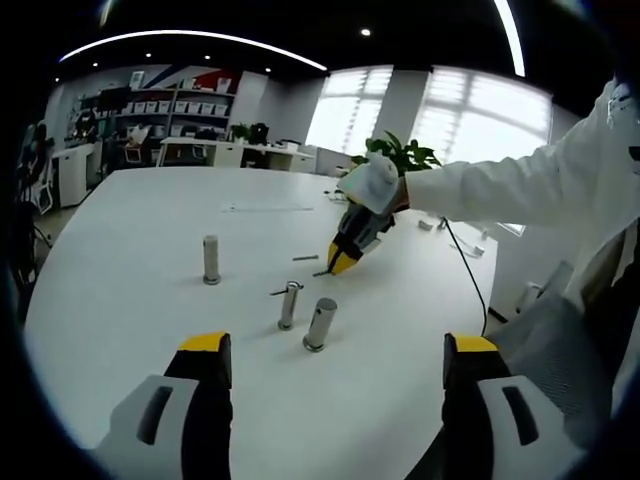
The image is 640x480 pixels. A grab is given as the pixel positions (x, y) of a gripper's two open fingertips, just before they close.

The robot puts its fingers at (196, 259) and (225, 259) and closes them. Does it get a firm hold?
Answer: Yes

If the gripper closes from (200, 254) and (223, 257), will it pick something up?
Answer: Yes

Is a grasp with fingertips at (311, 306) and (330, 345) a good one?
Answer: Yes

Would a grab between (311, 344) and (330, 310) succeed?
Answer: Yes

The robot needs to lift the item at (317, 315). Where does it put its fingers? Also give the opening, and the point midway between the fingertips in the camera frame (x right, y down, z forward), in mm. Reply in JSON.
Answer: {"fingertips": [[301, 318], [338, 331]], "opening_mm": 41, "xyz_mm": [-14, 84, 206]}

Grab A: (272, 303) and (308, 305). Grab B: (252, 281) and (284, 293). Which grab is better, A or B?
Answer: A

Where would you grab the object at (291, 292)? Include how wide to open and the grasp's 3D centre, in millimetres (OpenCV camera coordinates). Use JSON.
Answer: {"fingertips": [[272, 298], [307, 312]], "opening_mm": 41, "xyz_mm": [-48, 67, 220]}

